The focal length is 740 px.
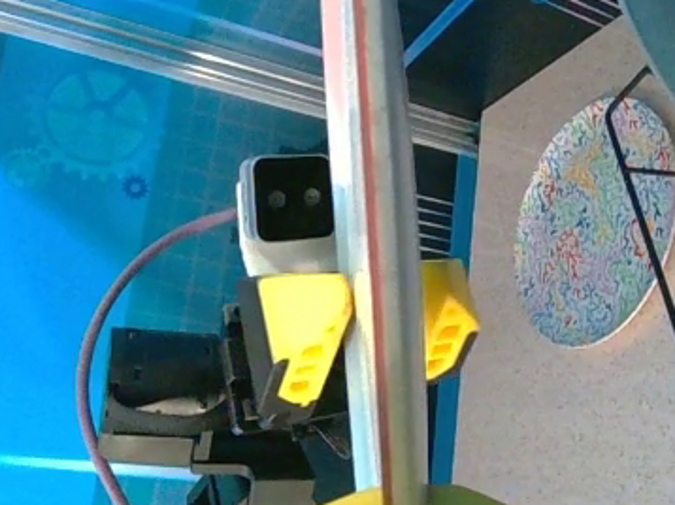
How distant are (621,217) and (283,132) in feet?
1.58

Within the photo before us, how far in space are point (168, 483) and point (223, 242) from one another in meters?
0.29

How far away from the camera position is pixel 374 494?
0.09 meters

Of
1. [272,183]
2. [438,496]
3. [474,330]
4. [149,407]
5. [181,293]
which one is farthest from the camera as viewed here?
[181,293]

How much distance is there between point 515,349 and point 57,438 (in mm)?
517

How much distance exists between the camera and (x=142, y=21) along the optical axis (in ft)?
3.02

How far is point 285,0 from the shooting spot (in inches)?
32.72

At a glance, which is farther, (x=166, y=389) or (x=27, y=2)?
(x=27, y=2)

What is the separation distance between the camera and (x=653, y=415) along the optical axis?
599 mm

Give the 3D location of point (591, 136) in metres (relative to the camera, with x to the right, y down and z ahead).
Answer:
(0.263, -0.120, 0.745)

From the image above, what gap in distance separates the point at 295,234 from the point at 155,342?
10.7 centimetres

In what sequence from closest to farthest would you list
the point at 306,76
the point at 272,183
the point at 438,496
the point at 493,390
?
the point at 438,496 → the point at 272,183 → the point at 493,390 → the point at 306,76

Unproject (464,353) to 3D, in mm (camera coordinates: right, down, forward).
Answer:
(57, 45, 325)

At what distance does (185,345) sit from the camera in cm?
40.6

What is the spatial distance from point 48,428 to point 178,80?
1.465ft

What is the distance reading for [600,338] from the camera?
2.167 feet

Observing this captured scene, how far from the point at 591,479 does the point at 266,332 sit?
48.0 cm

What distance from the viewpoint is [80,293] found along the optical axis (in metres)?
0.88

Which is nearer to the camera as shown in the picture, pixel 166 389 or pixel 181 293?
pixel 166 389

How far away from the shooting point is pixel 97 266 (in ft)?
2.91

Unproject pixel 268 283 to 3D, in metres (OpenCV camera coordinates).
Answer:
(-0.027, 0.012, 0.295)

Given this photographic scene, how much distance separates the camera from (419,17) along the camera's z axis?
82.3cm
